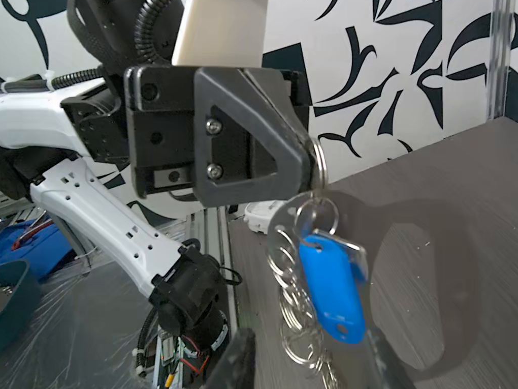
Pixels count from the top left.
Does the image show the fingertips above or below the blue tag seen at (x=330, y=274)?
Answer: below
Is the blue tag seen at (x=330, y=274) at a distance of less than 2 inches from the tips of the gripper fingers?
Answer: yes
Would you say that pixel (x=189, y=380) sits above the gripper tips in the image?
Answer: no
